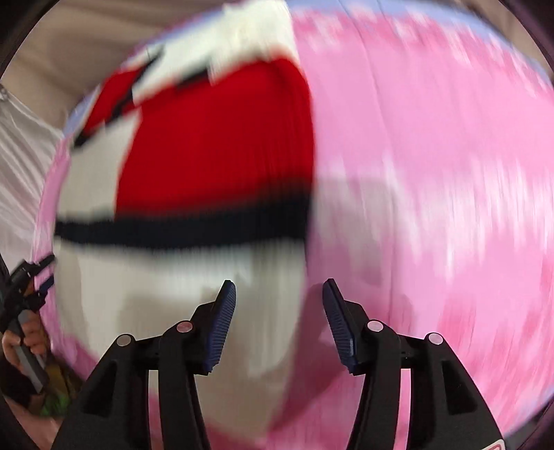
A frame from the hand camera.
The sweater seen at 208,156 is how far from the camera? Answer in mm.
Roughly 159 mm from the viewpoint.

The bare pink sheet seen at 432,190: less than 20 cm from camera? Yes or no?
Yes.

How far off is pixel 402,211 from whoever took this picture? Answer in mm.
The camera is 119 mm from pixel 402,211.

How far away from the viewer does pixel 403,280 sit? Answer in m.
It's about 0.113 m away.

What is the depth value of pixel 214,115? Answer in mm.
165 mm from the camera.

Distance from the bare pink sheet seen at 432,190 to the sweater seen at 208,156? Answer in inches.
About 6.7 in, straight-line.

